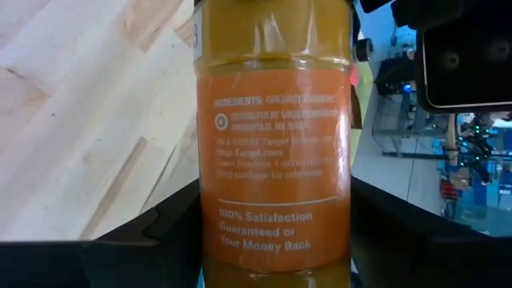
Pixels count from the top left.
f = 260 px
- To reach the bottle at column 273, row 43, how far do I go left or right, up or down, forward or back (centimeters)? Positive means right and up and forward.
= (-0.6, +5.6, -3.2)
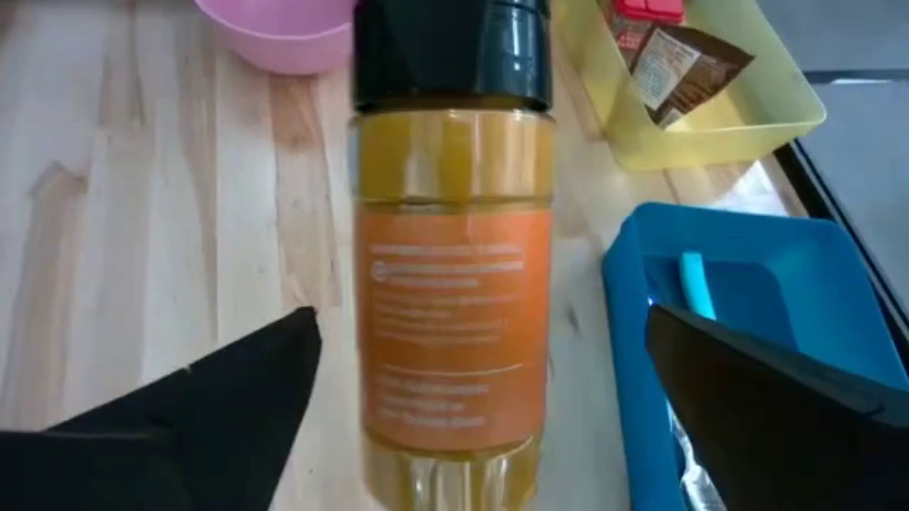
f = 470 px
- To reach the bottle at column 452, row 127, how far do I go left or right, up or down, forward or back (centimeters)? Use signs: + is right and up and forward.
= (-1.1, +4.8, -1.4)
